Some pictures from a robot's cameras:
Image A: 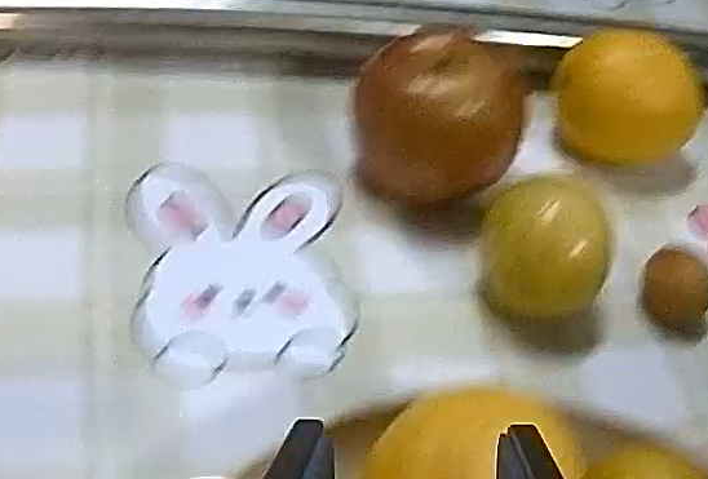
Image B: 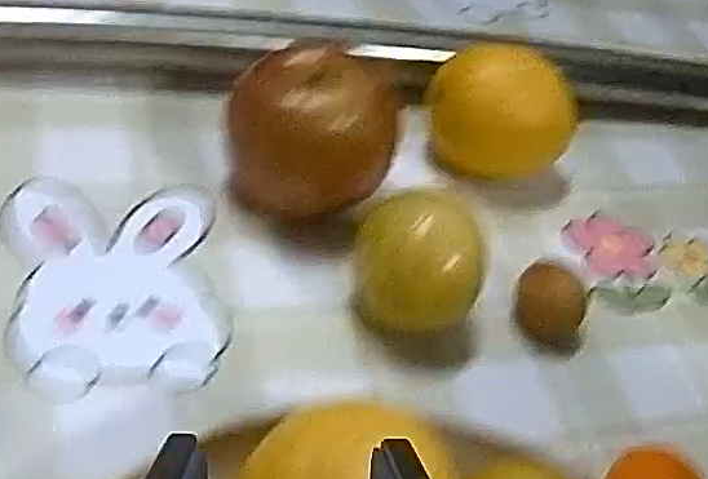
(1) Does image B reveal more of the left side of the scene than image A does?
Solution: No.
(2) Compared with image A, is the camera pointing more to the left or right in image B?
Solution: Right.
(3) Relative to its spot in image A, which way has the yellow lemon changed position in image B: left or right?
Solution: Left.
